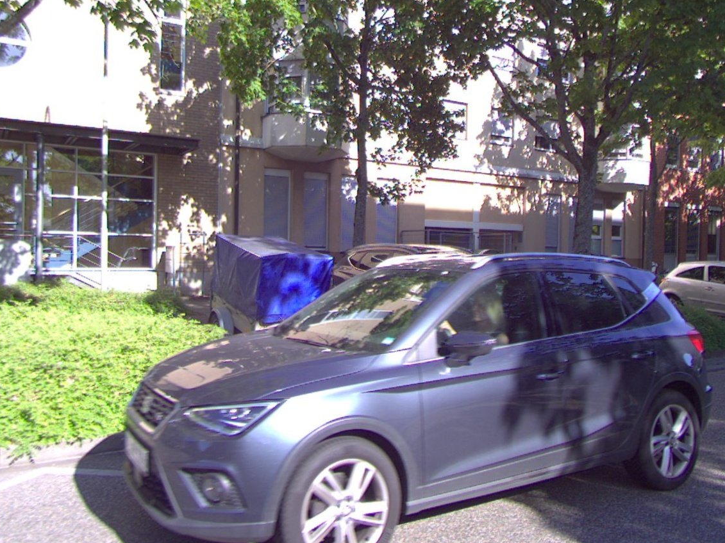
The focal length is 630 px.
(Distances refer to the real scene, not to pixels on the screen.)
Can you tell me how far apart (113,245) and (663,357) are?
18.1m

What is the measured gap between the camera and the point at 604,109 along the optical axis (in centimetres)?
1285

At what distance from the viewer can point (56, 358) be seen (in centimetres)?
548

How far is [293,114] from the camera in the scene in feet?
59.5

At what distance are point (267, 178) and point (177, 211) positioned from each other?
10.0 feet

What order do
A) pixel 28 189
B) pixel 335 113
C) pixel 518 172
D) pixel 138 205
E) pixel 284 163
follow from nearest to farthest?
pixel 335 113 < pixel 28 189 < pixel 138 205 < pixel 284 163 < pixel 518 172

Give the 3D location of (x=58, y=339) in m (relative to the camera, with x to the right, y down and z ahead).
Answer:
(-2.85, 0.61, 5.81)

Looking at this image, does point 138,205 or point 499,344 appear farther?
point 138,205

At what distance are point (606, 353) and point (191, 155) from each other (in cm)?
1570

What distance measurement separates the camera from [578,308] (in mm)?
4344

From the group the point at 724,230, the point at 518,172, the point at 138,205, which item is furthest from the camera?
the point at 724,230

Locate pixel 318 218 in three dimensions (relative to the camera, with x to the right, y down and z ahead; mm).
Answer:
(-1421, -1669, 20271)

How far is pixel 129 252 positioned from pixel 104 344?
14.8m

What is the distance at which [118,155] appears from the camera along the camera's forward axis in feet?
63.9

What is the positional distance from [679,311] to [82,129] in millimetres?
14124

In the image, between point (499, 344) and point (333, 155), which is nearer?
point (499, 344)

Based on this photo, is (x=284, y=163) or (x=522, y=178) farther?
(x=522, y=178)

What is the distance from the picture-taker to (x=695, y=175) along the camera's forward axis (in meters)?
28.1

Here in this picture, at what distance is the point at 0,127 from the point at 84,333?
10.7 meters

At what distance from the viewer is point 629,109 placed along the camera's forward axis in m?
11.3

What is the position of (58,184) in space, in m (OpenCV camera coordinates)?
(-9.16, -2.53, 18.56)

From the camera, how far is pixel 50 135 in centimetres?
1587

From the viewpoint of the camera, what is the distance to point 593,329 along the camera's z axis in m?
4.02
